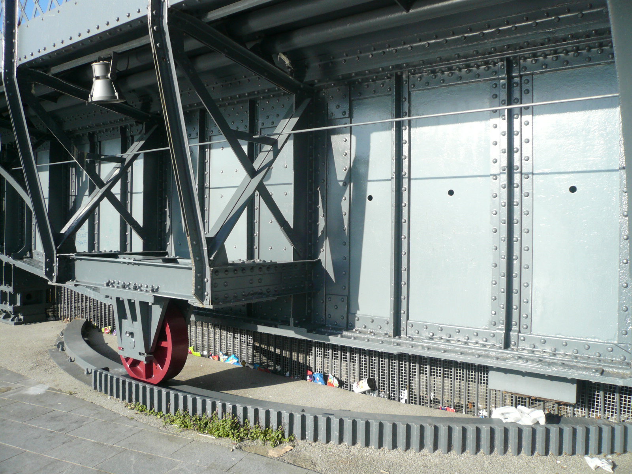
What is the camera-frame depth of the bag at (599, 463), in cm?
341.2
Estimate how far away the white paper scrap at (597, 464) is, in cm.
341.2
